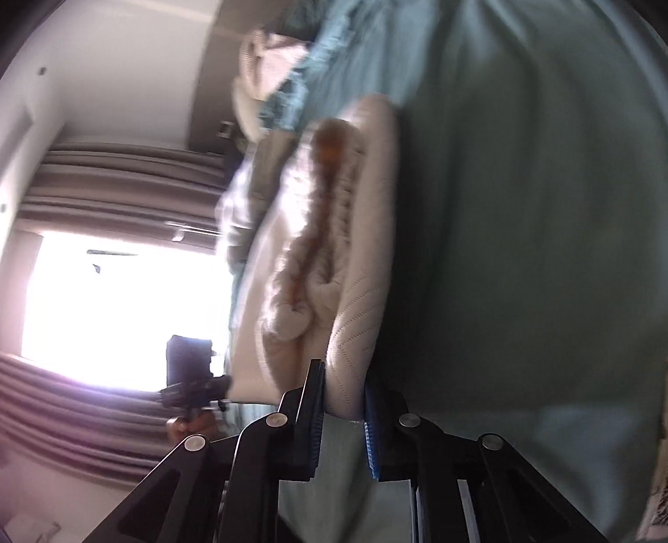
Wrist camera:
Query: Tell me the distance from the viewpoint to the spot at pixel column 175, row 276. Roughly is fine.
Result: 84 inches.
Query: Tell me the distance from the viewpoint to the spot at pixel column 351, row 202. Roughly is fine.
Result: 6 inches.
Query: Find the distance between the spot at pixel column 324, row 315 and the camera. Roughly is fine.
Result: 5 inches.
